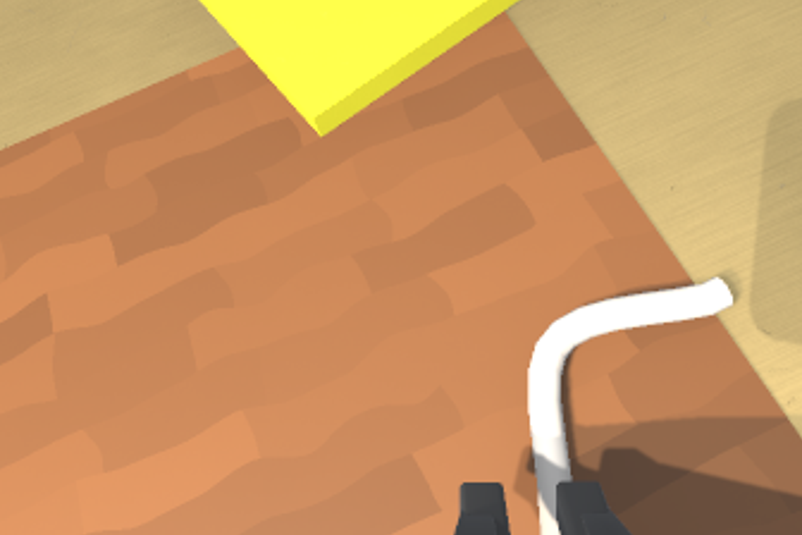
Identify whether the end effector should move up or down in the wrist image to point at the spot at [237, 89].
up
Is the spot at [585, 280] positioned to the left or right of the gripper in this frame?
right
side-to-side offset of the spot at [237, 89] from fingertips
left by 6.5 cm
